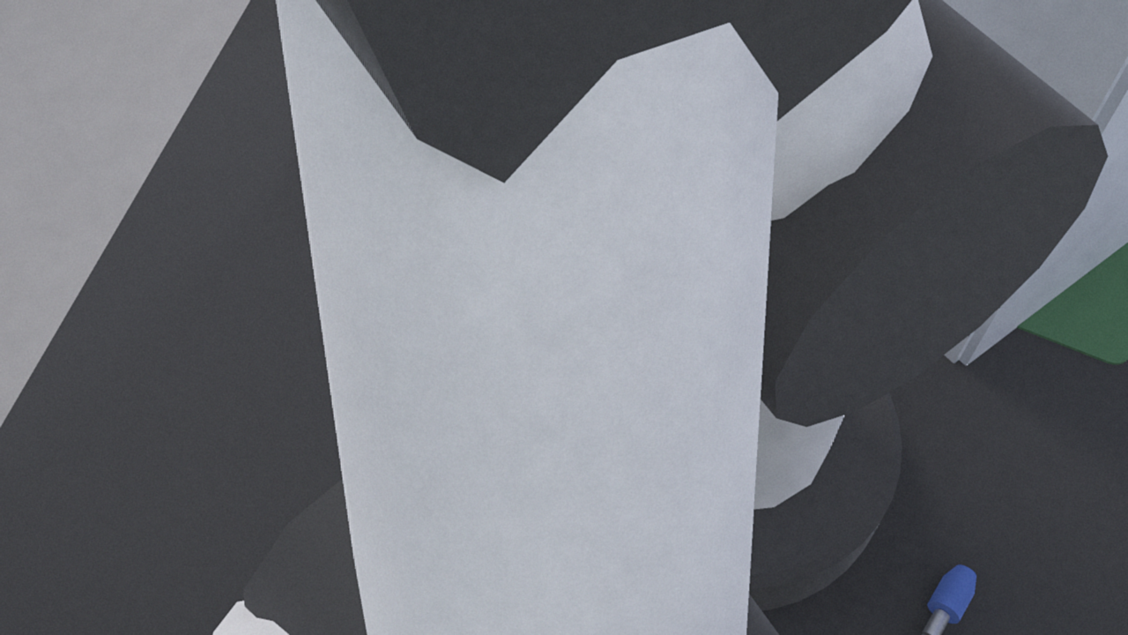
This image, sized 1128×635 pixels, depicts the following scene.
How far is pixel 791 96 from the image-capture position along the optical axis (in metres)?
0.169

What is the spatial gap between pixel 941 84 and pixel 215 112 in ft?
1.459

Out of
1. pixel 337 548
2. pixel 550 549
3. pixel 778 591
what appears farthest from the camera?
pixel 778 591

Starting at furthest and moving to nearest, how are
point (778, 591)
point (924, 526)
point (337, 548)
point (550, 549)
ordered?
1. point (924, 526)
2. point (778, 591)
3. point (337, 548)
4. point (550, 549)

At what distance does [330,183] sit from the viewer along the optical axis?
0.161 m

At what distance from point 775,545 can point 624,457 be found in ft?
0.835

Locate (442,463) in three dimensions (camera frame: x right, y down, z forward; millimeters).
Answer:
(-19, 23, 169)

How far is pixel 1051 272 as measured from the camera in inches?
18.39

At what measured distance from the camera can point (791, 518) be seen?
409 mm

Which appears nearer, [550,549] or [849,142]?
[550,549]

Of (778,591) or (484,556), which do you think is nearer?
(484,556)

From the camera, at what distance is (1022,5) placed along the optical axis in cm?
36.1

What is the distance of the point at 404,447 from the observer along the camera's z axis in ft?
0.561

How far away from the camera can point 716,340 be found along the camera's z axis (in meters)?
0.167

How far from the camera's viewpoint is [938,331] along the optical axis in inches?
11.84

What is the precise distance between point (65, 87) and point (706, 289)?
1632 millimetres

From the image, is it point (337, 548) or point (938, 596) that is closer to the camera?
point (337, 548)

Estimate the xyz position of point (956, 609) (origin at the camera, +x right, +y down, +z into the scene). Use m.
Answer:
(0.153, 0.114, 0.411)

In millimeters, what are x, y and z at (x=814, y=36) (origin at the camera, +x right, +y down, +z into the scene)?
(38, -43, 160)

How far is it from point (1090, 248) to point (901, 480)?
0.142m

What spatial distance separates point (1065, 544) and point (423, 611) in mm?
348

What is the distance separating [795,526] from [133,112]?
139.0 cm

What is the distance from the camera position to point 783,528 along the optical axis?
0.406 m
